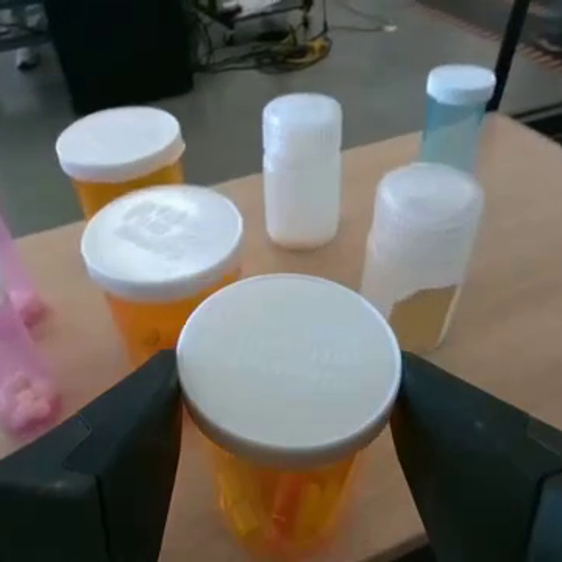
| the white-capped bottle at (303, 116) width, estimated | 1.3 inches. |
| real length of the white-capped bottle at (303, 116) | 2.6 inches. |
| straight-line distance the pale blue bottle at (459, 83) to the white-capped bottle at (303, 116) | 2.7 inches. |
